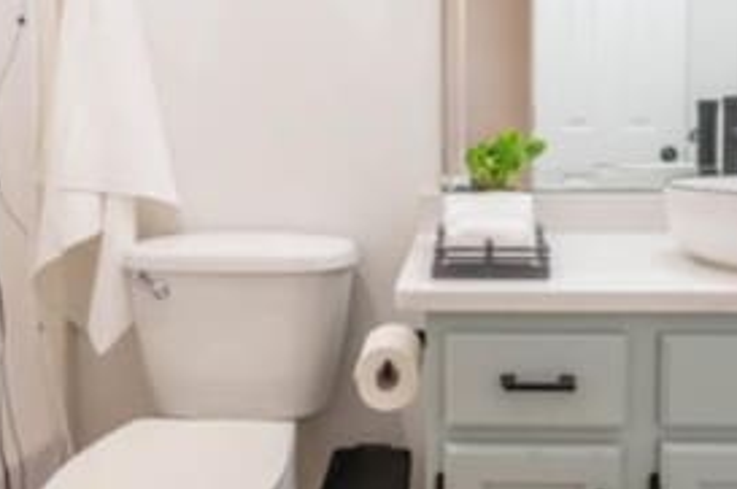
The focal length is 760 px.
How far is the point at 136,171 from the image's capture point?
5.35 feet

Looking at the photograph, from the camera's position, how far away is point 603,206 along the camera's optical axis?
1577mm

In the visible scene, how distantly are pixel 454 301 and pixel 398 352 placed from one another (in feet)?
0.55

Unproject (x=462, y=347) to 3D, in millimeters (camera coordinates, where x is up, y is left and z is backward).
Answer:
(-150, -150, -1153)

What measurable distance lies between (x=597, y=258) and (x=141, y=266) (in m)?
0.87

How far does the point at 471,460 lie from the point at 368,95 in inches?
32.5

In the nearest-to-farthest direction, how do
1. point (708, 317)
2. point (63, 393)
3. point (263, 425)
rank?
point (708, 317)
point (263, 425)
point (63, 393)

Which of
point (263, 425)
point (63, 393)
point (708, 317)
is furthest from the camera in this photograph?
point (63, 393)

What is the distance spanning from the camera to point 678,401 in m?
1.12

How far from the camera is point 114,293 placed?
1634 millimetres

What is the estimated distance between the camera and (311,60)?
65.6 inches

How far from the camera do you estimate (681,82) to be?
1.52 meters

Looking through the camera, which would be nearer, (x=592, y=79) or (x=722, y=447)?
(x=722, y=447)

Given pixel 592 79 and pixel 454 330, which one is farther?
pixel 592 79

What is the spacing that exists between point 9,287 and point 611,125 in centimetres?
125

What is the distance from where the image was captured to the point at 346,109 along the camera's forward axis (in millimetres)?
1671

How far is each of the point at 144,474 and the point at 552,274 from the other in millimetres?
750

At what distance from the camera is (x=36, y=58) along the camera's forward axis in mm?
1637

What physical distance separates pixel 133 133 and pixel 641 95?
3.50ft

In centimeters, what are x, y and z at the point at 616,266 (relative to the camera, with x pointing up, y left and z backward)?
(-4, -43, -126)

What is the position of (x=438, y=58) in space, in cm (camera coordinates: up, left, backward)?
(41, -16, -161)

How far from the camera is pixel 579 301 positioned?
110 cm

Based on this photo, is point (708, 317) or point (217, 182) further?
point (217, 182)
